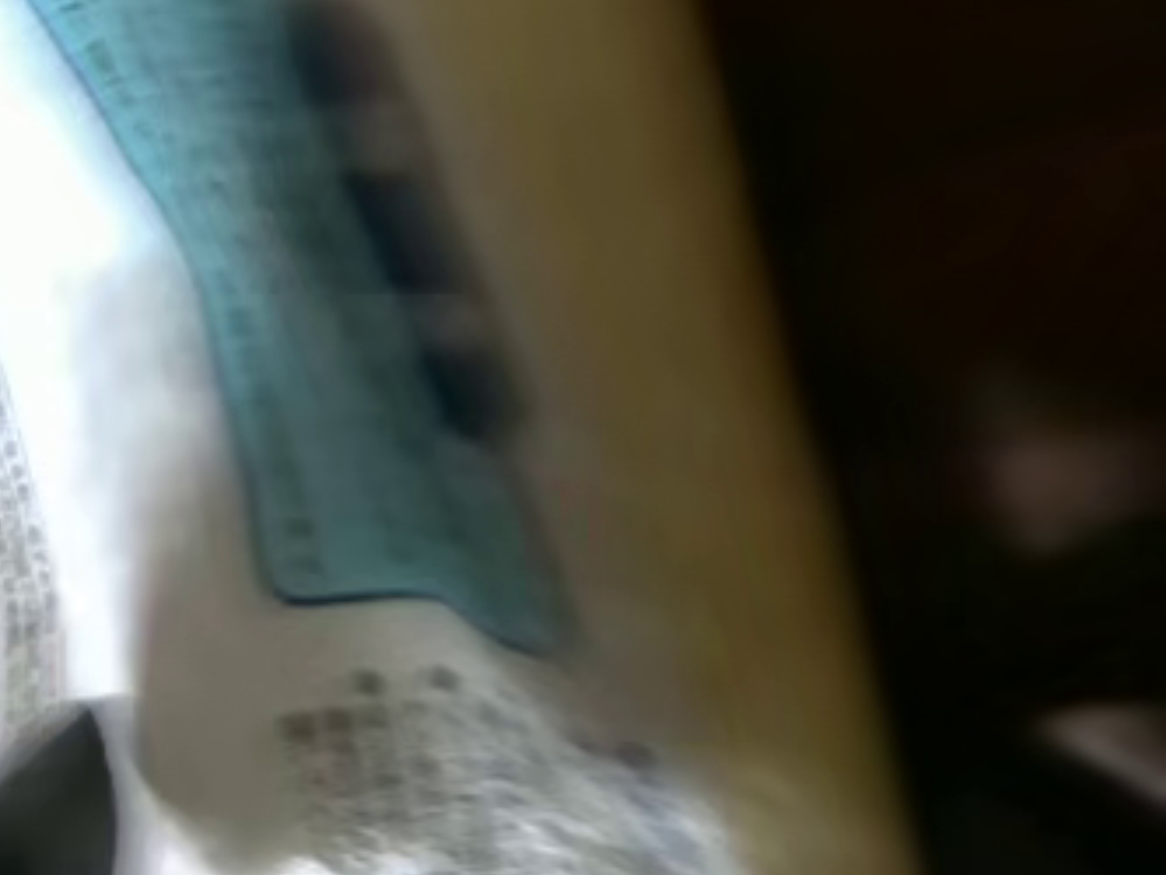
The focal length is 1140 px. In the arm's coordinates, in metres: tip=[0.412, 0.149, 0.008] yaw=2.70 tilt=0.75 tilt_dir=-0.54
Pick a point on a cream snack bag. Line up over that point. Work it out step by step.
Cream snack bag: pixel (351, 463)
Spot straight below the gripper: (648, 656)
Offset right in the image ≈ -0.004 m
Offset up in the image ≈ 0.031 m
Image right, in the arm's axes = (cos(yaw), sin(yaw)) = (cos(2.70), sin(2.70)) = (-0.904, 0.427)
Image up, in the arm's axes = (-sin(yaw), cos(yaw)) = (-0.427, -0.904)
Move = offset right * image right + offset up * image up = -0.004 * (-0.904, 0.427) + 0.031 * (-0.427, -0.904) = (-0.010, -0.030) m
New position = tip + move = (0.412, 0.149) + (-0.010, -0.030) = (0.402, 0.119) m
Distance to move = sqrt((-0.010)^2 + (-0.030)^2) = 0.032 m
Lined up to begin with (within 0.02 m)? 0.032 >= 0.02, so no
